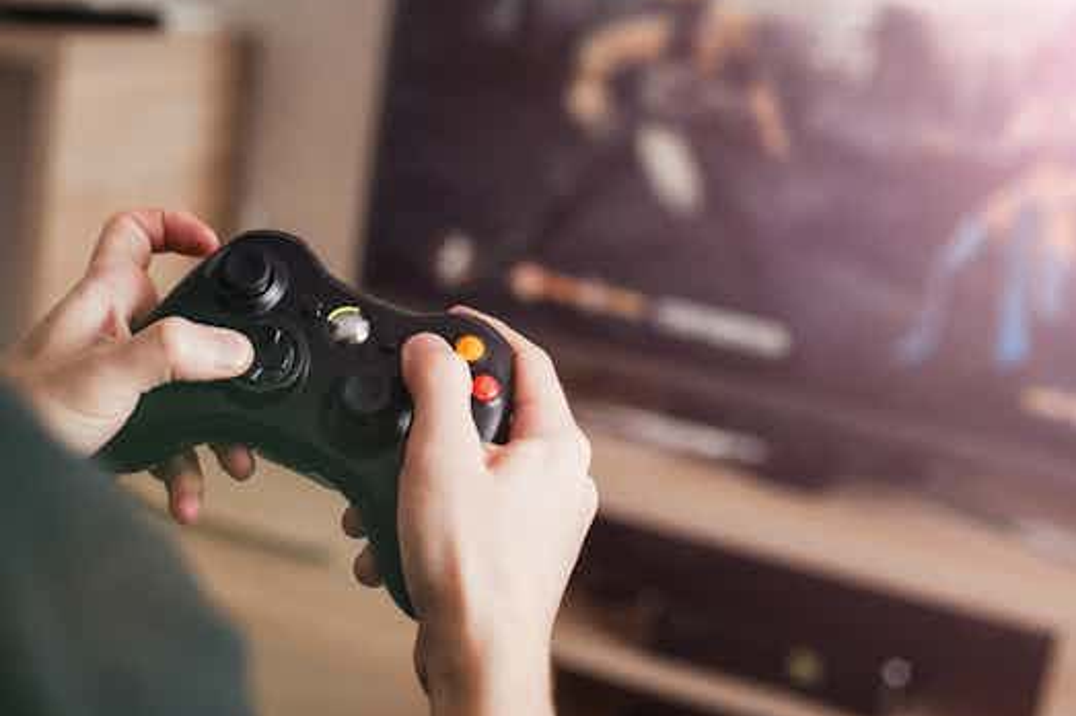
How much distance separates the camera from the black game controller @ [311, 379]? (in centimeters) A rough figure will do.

91 centimeters

